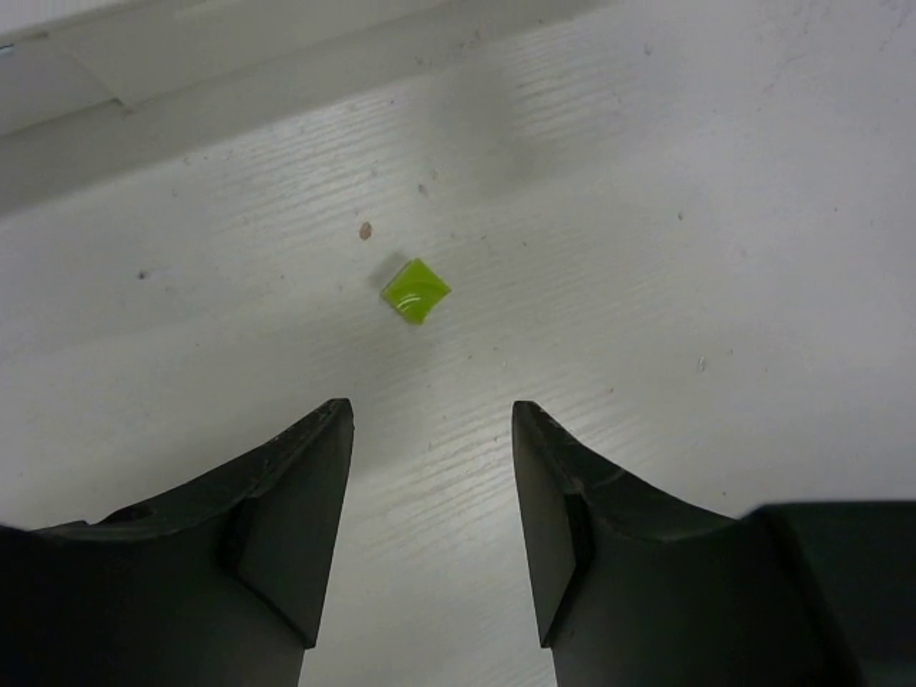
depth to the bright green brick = 18 cm
